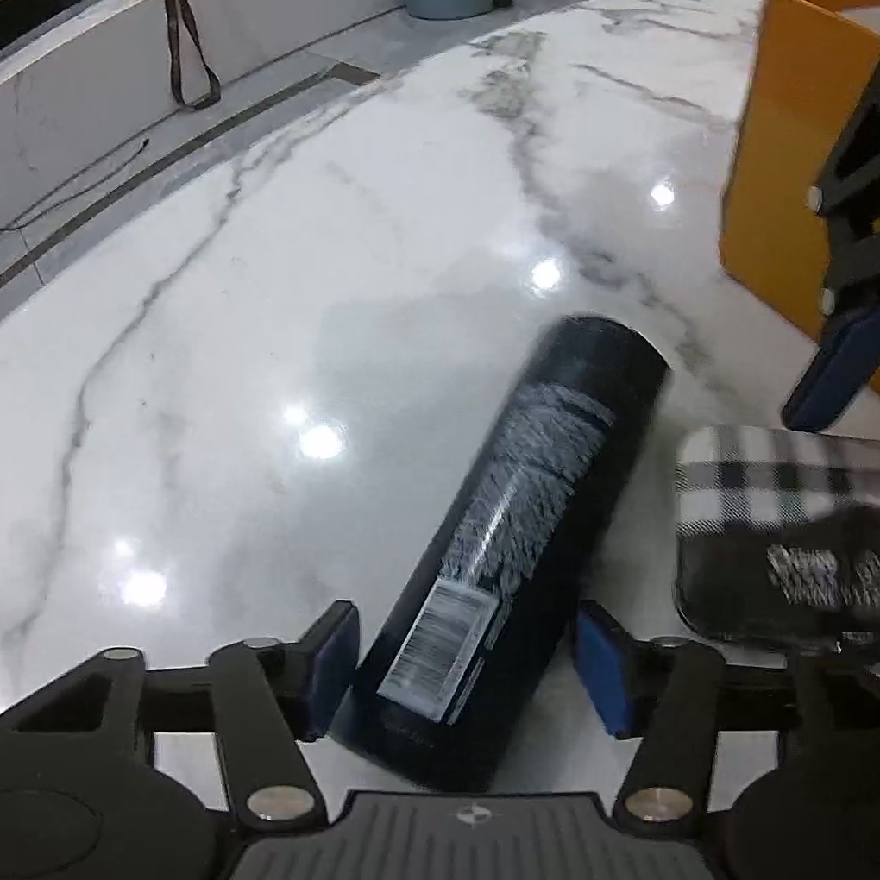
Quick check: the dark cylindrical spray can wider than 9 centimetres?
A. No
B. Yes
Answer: A
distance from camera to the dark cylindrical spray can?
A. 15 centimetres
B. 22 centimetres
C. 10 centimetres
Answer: A
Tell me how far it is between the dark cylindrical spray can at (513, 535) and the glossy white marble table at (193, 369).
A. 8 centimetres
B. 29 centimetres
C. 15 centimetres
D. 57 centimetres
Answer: C
